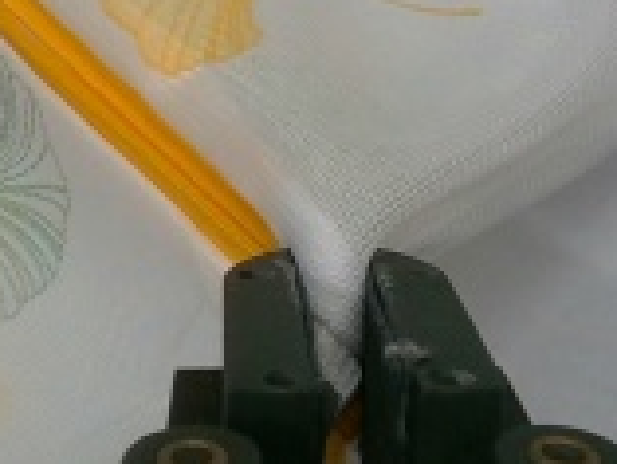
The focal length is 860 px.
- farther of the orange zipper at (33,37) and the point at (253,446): orange zipper at (33,37)
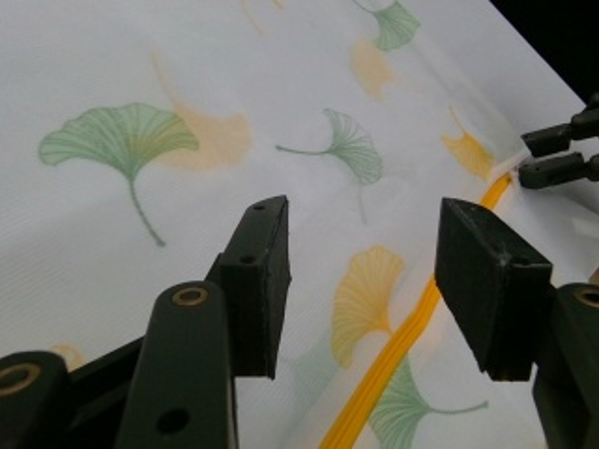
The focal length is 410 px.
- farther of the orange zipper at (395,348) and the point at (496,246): orange zipper at (395,348)
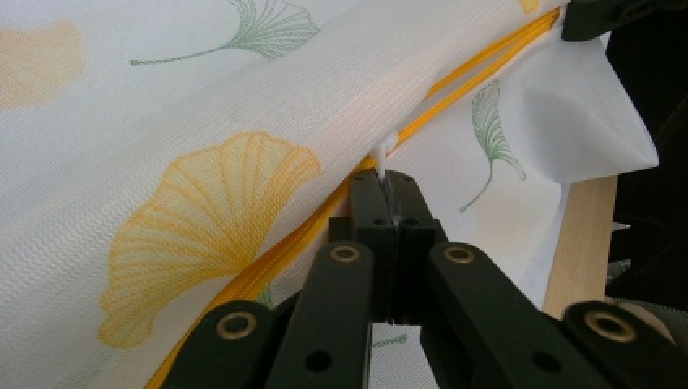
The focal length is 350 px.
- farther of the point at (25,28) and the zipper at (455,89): zipper at (455,89)
